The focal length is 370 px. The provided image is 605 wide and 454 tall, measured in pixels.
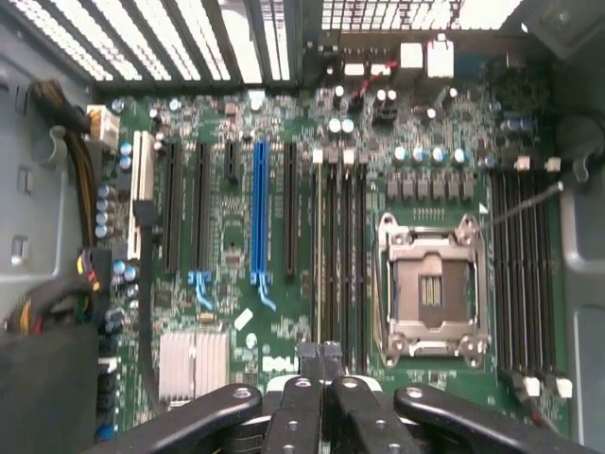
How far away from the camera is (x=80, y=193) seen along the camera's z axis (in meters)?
0.250

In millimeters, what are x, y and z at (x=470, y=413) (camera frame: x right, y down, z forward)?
(42, 45, 91)

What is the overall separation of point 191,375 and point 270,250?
0.097 m

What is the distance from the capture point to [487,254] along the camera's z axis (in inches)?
10.00

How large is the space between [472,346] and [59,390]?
245 millimetres

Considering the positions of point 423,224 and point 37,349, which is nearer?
point 37,349

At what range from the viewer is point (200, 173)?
25.6 centimetres

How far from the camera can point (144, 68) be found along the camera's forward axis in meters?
0.242

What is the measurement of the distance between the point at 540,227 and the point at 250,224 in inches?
7.86

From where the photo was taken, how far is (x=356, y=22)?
226 millimetres

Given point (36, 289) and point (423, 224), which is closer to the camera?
point (36, 289)

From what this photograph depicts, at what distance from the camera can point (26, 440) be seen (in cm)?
17.1

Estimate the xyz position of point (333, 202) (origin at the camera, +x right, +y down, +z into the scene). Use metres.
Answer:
(0.022, -0.020, 0.257)

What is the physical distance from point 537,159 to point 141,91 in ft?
0.915

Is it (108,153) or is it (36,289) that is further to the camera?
(108,153)

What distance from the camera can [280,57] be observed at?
0.754ft

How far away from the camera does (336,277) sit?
25.2 cm

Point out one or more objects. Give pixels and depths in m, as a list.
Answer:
- motherboard (236, 236): 0.258 m
